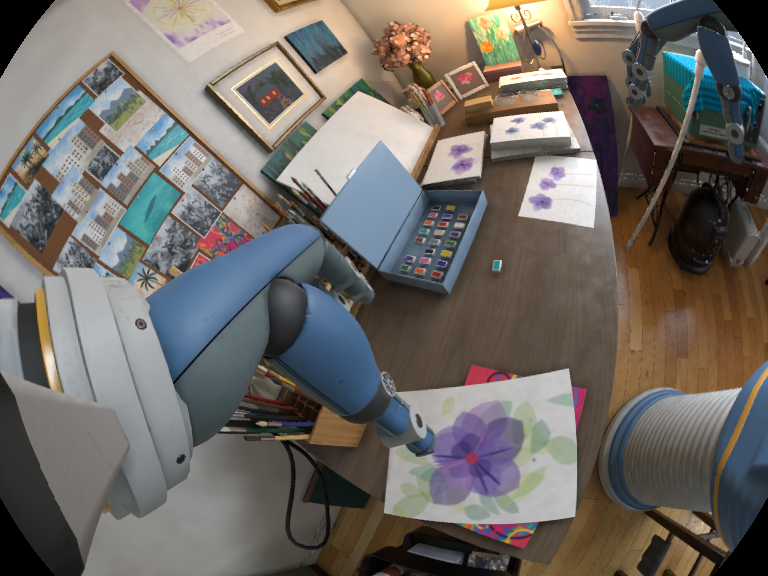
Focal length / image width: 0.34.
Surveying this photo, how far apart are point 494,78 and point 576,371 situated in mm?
1507

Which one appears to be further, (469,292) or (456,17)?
(456,17)

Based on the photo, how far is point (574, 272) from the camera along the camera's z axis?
452 millimetres

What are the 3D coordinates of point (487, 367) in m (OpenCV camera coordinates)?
(0.200, 0.153, 0.466)

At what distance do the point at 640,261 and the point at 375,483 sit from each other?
1.815 m

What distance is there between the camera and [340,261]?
227mm

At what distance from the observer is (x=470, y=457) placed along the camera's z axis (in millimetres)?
384

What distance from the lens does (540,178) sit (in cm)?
61.1

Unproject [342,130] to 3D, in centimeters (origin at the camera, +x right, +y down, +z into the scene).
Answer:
(-15.8, -60.0, 87.3)

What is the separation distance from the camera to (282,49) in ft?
2.473

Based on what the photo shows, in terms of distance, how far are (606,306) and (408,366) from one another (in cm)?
43.8

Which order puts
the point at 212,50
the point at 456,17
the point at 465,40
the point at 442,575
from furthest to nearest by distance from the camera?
the point at 465,40
the point at 456,17
the point at 212,50
the point at 442,575

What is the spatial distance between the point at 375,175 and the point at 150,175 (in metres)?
0.704

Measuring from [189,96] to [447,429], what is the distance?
1227 millimetres

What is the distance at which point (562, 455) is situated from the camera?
0.301m

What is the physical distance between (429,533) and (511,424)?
0.733 m

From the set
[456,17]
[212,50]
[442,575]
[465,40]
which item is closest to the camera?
[442,575]

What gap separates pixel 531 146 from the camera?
0.660m

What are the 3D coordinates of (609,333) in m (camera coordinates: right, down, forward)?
(0.417, 0.084, 0.357)

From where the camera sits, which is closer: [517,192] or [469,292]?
[469,292]

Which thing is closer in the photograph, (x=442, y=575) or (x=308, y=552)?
(x=442, y=575)

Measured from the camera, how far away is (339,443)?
0.468 metres

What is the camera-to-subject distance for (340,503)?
1.167 meters
